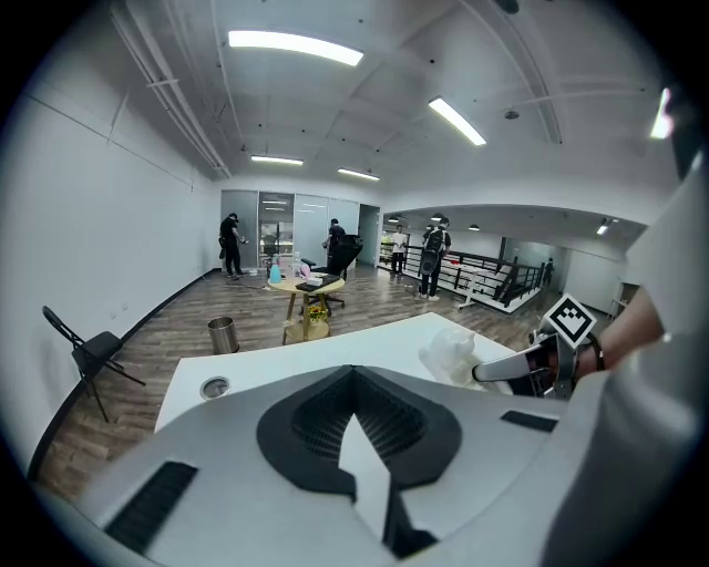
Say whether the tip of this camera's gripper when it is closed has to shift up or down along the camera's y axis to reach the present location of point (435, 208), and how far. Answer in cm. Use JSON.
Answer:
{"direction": "up", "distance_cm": 222.2}

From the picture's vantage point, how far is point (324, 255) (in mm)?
5560

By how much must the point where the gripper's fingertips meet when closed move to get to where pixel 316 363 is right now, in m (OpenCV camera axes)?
(-0.098, 0.139, 0.274)

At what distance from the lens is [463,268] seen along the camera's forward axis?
112.97 inches

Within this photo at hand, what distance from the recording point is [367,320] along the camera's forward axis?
2238 mm

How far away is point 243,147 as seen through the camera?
256.0 centimetres

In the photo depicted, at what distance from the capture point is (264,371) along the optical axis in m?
0.33

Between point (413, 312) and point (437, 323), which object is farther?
point (413, 312)

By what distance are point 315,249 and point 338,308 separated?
3.39m

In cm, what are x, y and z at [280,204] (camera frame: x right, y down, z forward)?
(-223.0, -250.5, 464.2)

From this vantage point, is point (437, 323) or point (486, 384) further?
point (437, 323)

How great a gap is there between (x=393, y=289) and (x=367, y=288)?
0.61 m

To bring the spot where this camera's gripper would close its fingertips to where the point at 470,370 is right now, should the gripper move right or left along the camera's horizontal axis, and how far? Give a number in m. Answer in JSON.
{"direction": "right", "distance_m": 0.166}

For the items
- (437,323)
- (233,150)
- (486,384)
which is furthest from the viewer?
(233,150)

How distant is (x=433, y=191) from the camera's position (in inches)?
154.27

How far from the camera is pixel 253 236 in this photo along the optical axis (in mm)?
4550

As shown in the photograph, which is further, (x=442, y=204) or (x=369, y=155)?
(x=369, y=155)

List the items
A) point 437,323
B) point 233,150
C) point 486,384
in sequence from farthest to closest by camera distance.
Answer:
point 233,150
point 437,323
point 486,384

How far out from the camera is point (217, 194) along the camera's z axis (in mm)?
3767

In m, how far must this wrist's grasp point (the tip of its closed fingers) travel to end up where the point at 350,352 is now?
0.35

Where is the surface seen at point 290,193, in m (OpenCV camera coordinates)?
(-1.929, -2.854, 4.628)

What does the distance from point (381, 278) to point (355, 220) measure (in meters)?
2.43

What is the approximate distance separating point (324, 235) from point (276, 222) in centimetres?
157.5

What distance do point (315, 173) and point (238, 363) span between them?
19.199ft

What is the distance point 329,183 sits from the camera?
4971mm

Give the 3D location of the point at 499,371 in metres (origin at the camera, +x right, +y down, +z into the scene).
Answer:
(0.192, 0.114, 0.165)

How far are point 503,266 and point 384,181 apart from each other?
4.71 m
